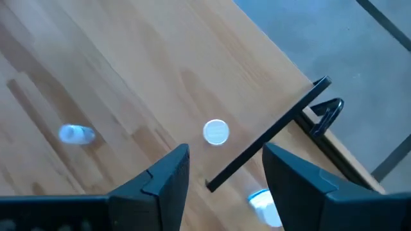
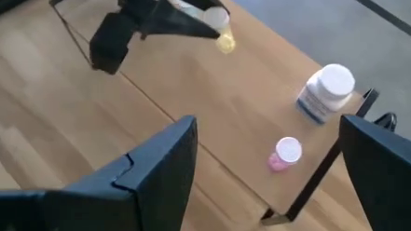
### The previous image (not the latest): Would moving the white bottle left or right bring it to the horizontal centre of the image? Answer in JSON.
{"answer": "right"}

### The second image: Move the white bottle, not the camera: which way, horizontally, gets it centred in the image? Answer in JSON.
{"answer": "left"}

